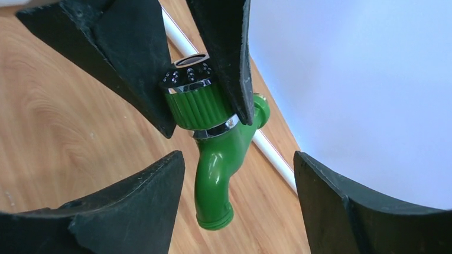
Q1. Is the green faucet seen at (204,116) leftwards compared to the claw? Return a boolean.
A1. true

Q2. Estimate the distance between the camera and the green faucet seen at (204,116). (in centimetres) Leave out the unit.
A2. 11.5

